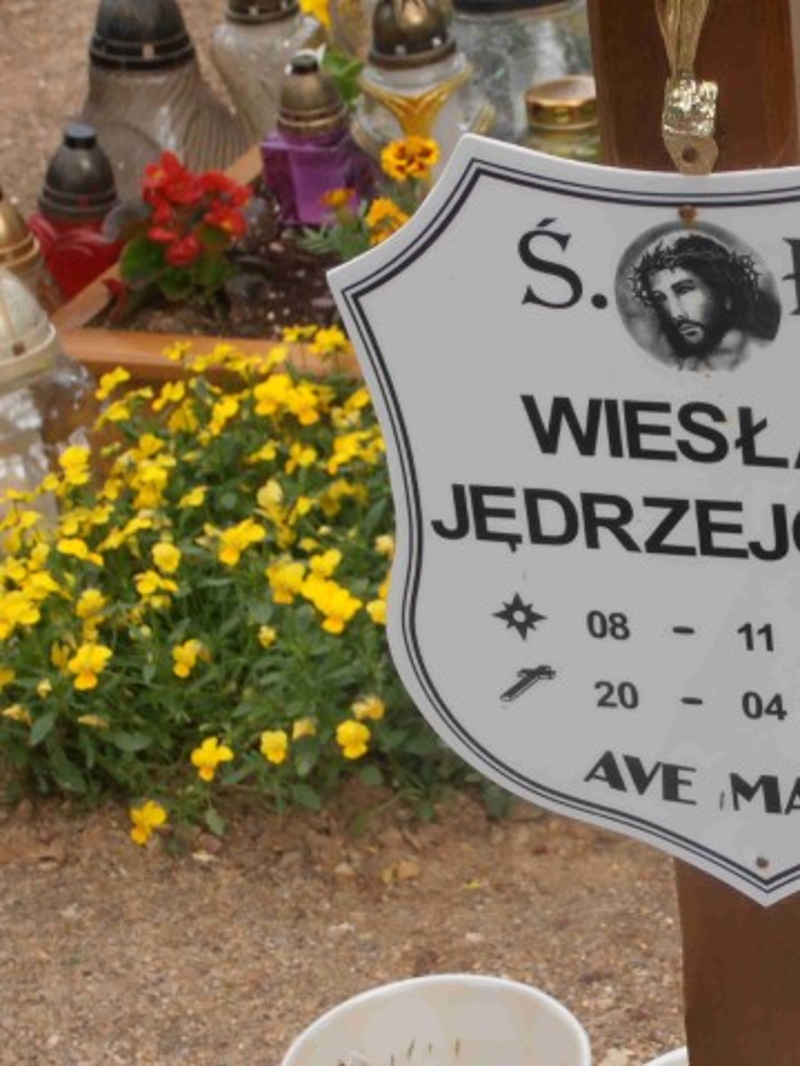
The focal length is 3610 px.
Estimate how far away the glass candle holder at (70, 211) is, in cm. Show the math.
Endpoints: (70, 123), (78, 293)
True size ≈ 16.0 cm
Size in pixels = √((78 − 70)² + (293 − 123)²) = 170 px
Depth = focal length × true size / size in pixels = 3610 × 16.0 / 170 = 339.8 cm
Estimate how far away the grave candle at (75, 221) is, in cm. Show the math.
Endpoints: (73, 121), (77, 294)
True size ≈ 16.2 cm
Size in pixels = √((77 − 73)² + (294 − 121)²) = 173 px
Depth = focal length × true size / size in pixels = 3610 × 16.2 / 173 = 338.0 cm
